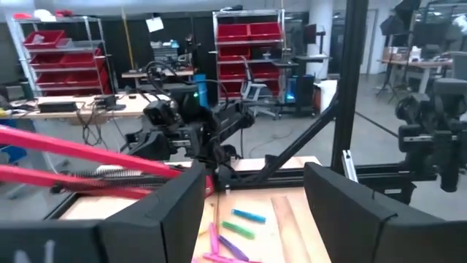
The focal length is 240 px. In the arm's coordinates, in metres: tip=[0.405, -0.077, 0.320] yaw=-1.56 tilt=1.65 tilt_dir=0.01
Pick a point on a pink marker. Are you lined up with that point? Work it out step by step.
Pink marker: at (213, 233)
Where the gripper would land if it went straight down: below the picture
Offset right in the picture ≈ -0.062 m
Offset up in the picture ≈ 0.324 m
Picture right, in the arm's axes = (cos(yaw), sin(yaw)) = (cos(-1.56), sin(-1.56)) = (0.011, -1.000)
Picture up, in the arm's axes = (-sin(yaw), cos(yaw)) = (1.000, 0.011)
Move = offset right × picture right + offset up × picture up = -0.062 × (0.011, -1.000) + 0.324 × (1.000, 0.011) = (0.323, 0.066) m
Goal = tip + move = (0.405, -0.077) + (0.323, 0.066) = (0.728, -0.011) m
Distance to move = √(0.323² + 0.066²) = 0.330 m
Lined up (within 0.02 m)? 0.330 ≥ 0.02, so no
